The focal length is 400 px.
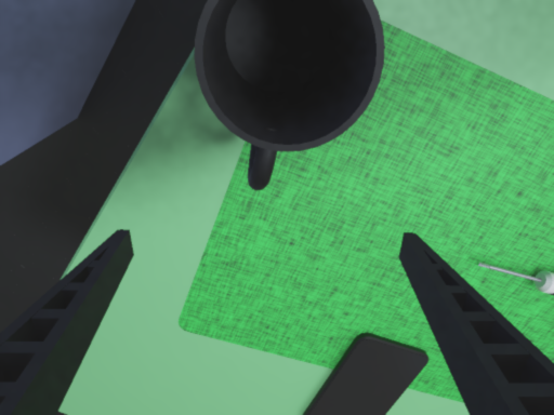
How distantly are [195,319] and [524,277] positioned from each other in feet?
0.907

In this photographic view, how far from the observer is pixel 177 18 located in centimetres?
81.2

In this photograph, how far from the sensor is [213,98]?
15.1 cm

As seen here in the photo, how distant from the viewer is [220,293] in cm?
33.5

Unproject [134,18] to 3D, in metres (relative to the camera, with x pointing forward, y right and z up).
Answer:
(0.809, -0.288, 0.382)

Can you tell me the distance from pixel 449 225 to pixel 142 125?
30.12 inches

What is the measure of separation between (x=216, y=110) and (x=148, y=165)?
0.146m

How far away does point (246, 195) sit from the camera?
0.295m

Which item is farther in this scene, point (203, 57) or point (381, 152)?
point (381, 152)

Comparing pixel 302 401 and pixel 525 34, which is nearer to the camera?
pixel 525 34

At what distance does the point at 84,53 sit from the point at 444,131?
0.650 m

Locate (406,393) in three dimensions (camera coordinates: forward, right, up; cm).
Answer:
(40.2, 13.0, -18.7)

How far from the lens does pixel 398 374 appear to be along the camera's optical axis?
0.376 m

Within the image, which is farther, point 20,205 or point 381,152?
point 20,205

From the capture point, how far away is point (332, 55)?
22.9 cm

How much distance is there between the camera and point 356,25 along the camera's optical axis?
16.7 centimetres

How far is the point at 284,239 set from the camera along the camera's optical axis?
1.030 feet
